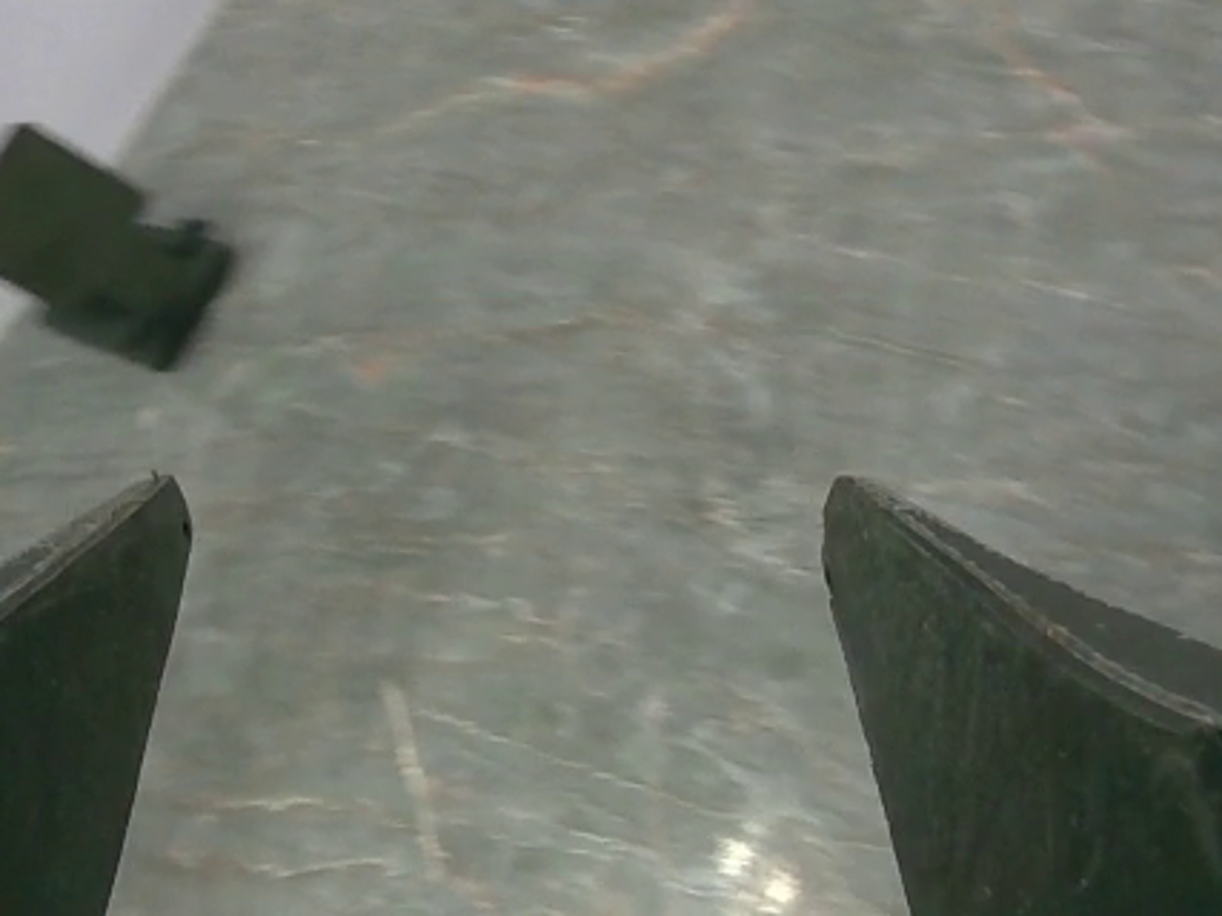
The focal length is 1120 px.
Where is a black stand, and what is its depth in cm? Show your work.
Position in the image: (50, 221)
Edge pixels: (50, 322), (126, 185)
Apparent span = √((126 − 50)² + (322 − 185)²) = 157 px
Actual span ≈ 7.1 cm
Distance from the camera = focal length × actual span / apparent span = 1120 × 7.1 / 157 = 50.6 cm
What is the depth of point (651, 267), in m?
0.429
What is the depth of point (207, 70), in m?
0.638
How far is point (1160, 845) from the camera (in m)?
0.073
